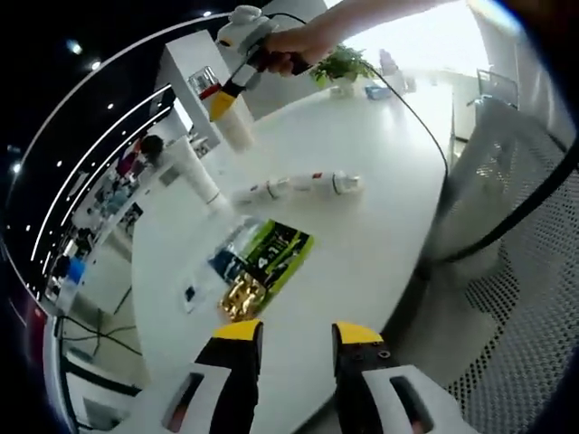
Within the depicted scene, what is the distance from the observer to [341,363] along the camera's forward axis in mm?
71

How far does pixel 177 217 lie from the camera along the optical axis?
492 millimetres

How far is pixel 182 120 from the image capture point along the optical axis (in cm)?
358.7

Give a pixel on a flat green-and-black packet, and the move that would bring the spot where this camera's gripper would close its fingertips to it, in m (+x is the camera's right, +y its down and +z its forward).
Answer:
(276, 251), offset (-0.027, -0.029, 0.128)

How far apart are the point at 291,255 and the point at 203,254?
18.4cm

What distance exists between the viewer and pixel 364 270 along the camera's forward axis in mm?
196

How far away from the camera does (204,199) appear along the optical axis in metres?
0.37

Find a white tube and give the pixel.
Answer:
(197, 172)

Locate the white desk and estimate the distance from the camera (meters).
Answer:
(380, 235), 0.216 meters

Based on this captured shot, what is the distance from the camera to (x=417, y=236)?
195 millimetres

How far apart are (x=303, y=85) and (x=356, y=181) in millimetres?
2756

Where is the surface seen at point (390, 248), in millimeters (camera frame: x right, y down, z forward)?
(104, 15, 200)

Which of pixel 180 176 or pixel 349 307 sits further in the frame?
pixel 180 176

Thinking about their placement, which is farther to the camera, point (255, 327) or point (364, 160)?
point (364, 160)

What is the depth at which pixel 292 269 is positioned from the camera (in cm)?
22.9

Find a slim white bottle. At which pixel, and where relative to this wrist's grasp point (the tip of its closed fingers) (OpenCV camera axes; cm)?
(303,185), offset (1.1, -13.5, 19.6)

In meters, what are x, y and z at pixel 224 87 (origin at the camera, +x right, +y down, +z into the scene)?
(-0.101, -0.202, 0.188)

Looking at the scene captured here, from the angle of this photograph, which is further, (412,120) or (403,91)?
(403,91)

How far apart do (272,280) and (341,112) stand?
68.7 cm

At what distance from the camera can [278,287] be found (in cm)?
21.8

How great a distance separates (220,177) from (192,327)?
1.536 feet
